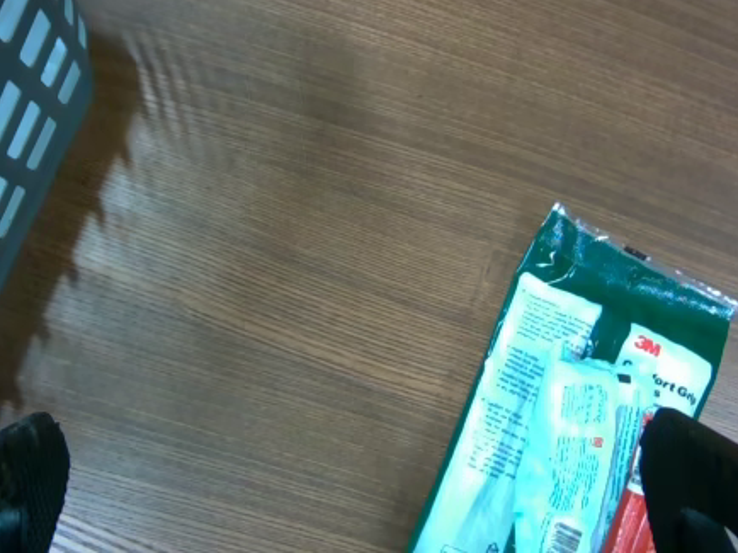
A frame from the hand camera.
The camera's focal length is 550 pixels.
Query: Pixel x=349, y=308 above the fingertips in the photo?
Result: yes
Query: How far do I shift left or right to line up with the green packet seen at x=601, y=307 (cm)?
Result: right by 14.5 cm
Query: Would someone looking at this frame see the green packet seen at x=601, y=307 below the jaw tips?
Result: no
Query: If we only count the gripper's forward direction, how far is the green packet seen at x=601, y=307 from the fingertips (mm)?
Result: 205 mm
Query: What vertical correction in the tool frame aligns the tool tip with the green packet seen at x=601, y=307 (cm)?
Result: down by 10.2 cm
